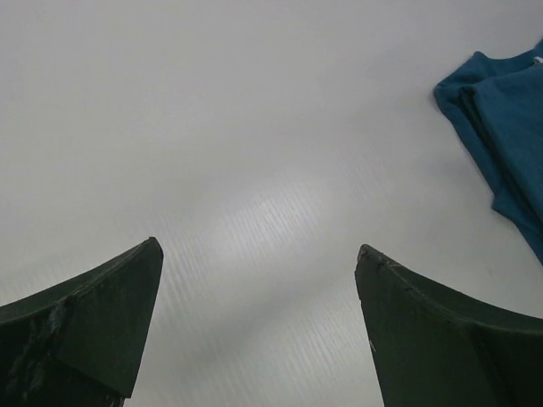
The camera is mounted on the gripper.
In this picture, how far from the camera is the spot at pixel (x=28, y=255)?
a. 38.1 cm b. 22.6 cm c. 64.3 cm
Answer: b. 22.6 cm
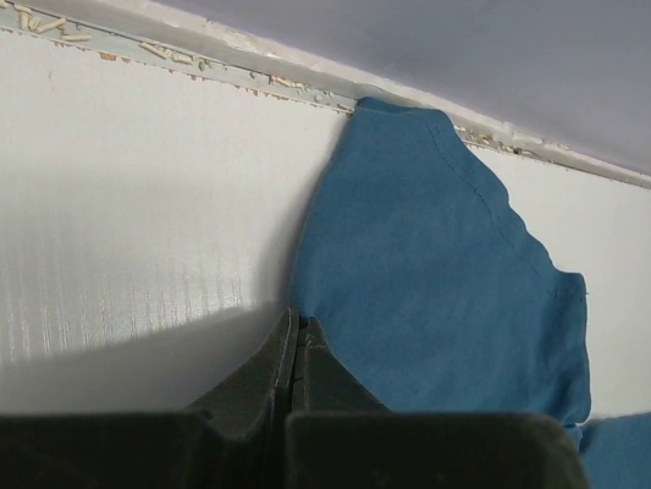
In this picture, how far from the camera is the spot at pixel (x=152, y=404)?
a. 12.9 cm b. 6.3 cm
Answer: a. 12.9 cm
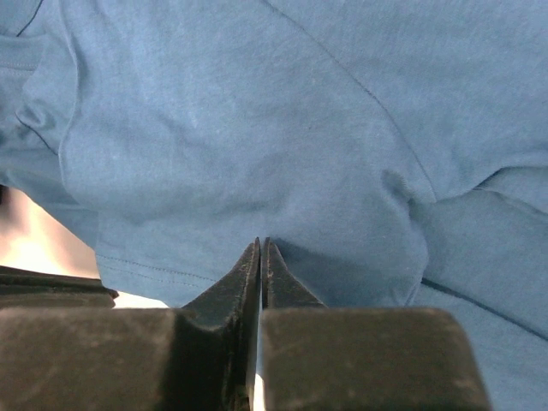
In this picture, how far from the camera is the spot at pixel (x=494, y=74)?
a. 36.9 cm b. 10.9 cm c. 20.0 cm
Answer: b. 10.9 cm
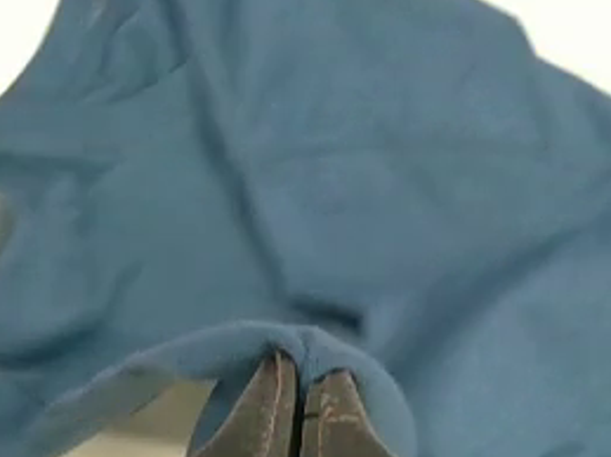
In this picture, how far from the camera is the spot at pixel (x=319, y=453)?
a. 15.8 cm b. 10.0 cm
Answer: b. 10.0 cm
